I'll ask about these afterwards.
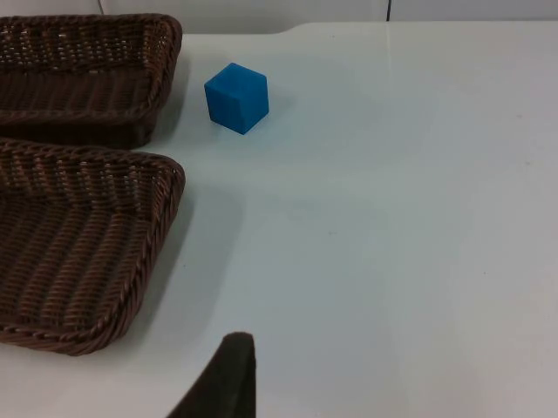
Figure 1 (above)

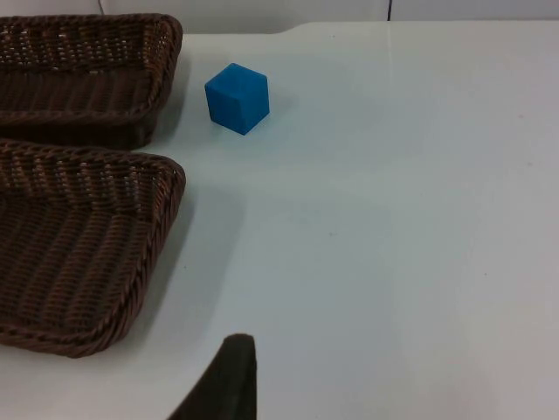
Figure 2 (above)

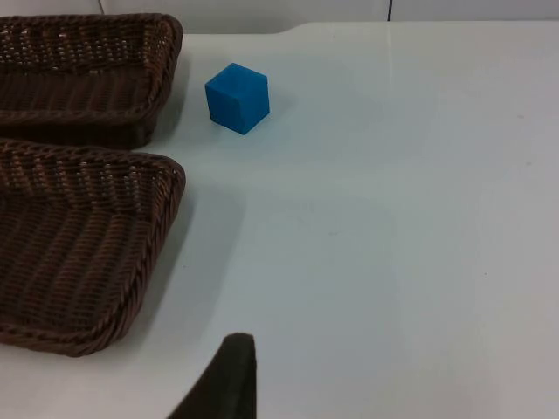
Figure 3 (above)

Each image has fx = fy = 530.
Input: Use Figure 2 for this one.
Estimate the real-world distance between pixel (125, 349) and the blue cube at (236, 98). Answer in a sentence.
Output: Going straight from pixel (125, 349) to the blue cube at (236, 98) covers 10.8 inches.
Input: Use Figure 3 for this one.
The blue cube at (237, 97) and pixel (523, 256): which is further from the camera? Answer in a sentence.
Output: Between the blue cube at (237, 97) and pixel (523, 256), the more distant from the lens is the blue cube at (237, 97).
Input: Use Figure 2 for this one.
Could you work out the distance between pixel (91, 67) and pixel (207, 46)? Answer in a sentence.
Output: distance from pixel (91, 67) to pixel (207, 46) is roughly 5.9 inches
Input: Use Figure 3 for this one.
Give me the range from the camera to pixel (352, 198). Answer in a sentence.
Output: The depth of pixel (352, 198) is 20.4 inches.
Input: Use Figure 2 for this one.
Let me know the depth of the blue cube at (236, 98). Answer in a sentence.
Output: Measured from the camera, the blue cube at (236, 98) is 21.7 inches away.
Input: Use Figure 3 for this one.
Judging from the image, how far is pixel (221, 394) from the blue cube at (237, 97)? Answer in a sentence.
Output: As the crow flies, pixel (221, 394) to the blue cube at (237, 97) is 19.4 inches.
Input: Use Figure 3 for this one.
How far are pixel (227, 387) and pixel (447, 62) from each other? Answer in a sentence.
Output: The vector from pixel (227, 387) to pixel (447, 62) has a length of 25.4 inches.
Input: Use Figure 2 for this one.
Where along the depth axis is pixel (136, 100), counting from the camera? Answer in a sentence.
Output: From the lens, pixel (136, 100) is about 24.0 inches away.
